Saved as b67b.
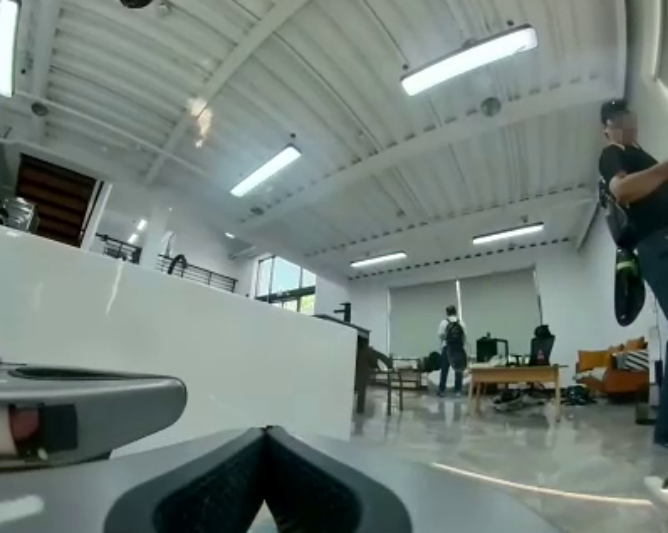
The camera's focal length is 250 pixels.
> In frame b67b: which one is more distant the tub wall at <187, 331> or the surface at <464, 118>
surface at <464, 118>
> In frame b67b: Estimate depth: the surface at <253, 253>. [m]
4.77
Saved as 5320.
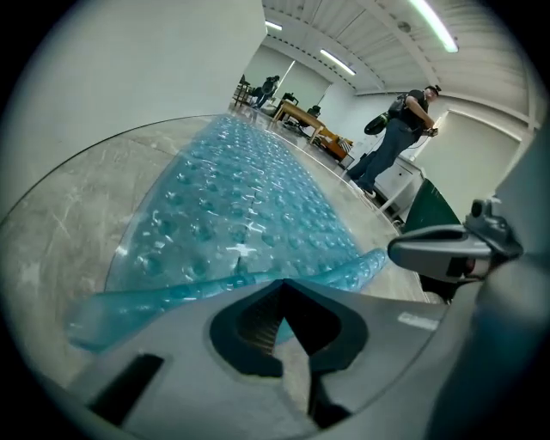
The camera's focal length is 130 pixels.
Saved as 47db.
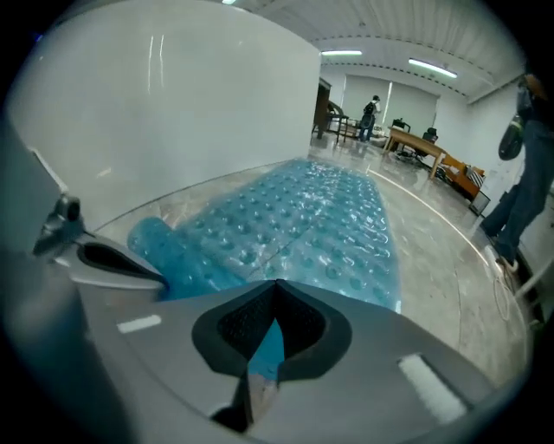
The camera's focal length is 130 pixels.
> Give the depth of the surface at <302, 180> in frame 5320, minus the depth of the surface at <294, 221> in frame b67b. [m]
-4.20
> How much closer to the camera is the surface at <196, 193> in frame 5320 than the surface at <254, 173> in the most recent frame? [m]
0.29
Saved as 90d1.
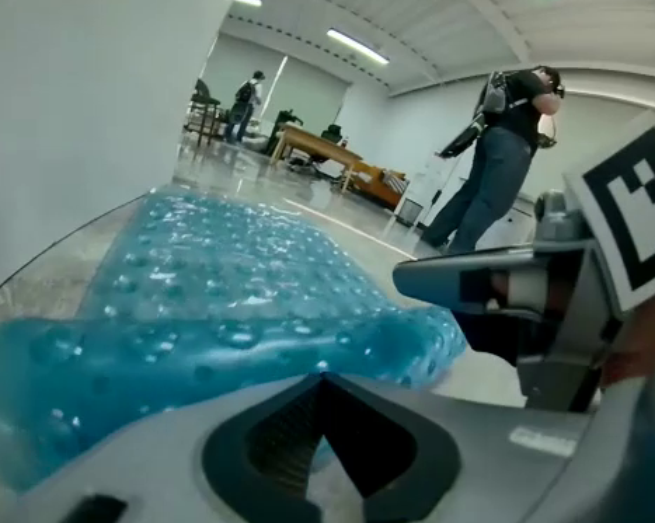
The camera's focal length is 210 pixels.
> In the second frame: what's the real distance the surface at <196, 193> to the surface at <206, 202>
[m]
0.02
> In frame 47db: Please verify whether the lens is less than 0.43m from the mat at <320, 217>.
yes
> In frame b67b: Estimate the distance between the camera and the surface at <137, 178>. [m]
3.11
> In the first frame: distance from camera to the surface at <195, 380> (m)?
0.48
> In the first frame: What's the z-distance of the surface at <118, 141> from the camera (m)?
2.56
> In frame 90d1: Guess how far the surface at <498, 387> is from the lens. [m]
0.26
